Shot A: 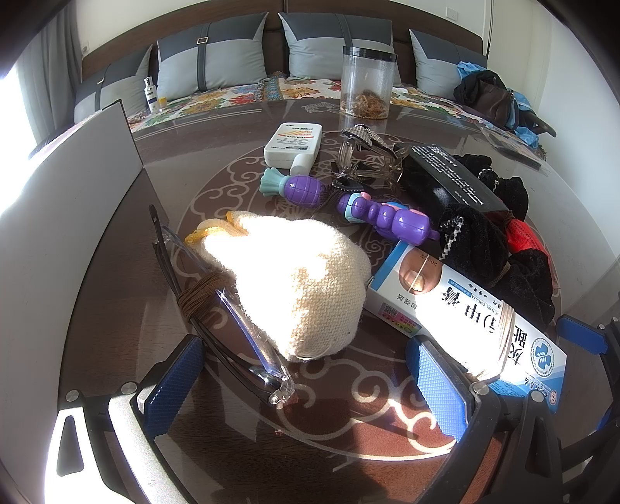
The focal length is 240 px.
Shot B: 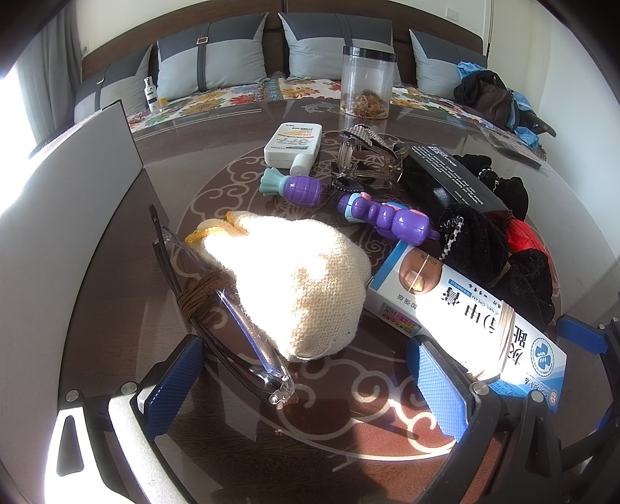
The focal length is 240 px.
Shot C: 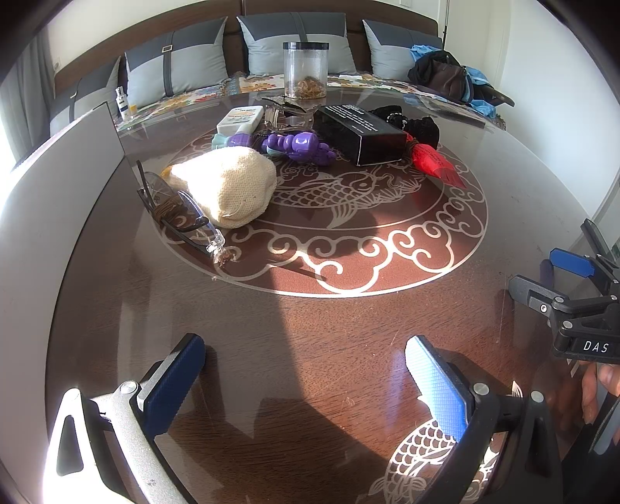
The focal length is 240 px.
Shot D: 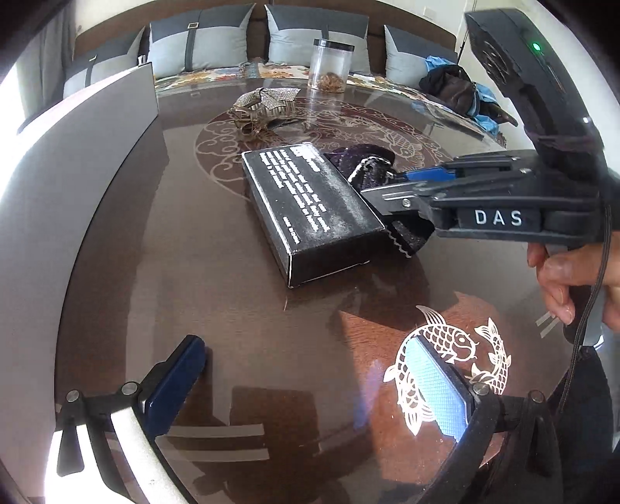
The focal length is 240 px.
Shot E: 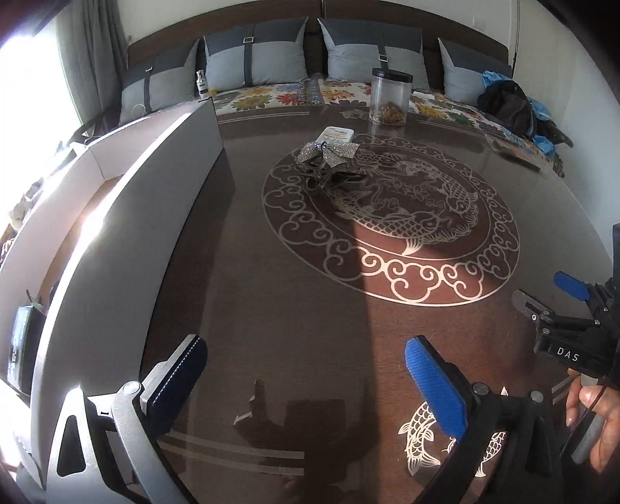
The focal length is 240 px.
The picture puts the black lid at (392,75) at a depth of 31.7 cm.
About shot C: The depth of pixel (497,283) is 13.3 cm.
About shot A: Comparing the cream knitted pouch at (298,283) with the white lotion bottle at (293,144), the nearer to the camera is the cream knitted pouch.
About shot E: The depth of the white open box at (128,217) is 15.5 cm.
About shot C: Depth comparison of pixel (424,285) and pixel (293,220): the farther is pixel (293,220).
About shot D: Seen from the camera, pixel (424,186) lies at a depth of 10.1 cm.
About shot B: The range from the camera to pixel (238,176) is 20.3 cm.
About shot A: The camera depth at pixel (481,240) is 9.6 cm.
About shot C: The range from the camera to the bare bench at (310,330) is 11.9 cm.
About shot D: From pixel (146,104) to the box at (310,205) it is 32.3 cm.
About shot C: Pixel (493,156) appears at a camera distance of 27.1 cm.
